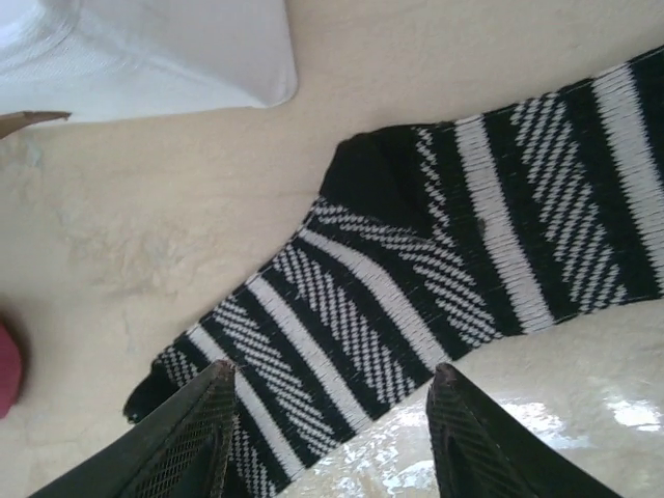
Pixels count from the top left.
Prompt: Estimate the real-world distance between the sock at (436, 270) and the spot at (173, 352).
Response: 13.1 centimeters.

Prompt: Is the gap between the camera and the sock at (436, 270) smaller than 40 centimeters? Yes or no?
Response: Yes.

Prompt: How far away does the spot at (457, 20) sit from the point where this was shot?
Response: 15.7 centimeters.

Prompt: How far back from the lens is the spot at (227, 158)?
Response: 19.7 centimeters.

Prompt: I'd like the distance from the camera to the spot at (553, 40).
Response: 14.7 centimeters.

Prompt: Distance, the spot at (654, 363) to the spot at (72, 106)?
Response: 23.5 centimeters.

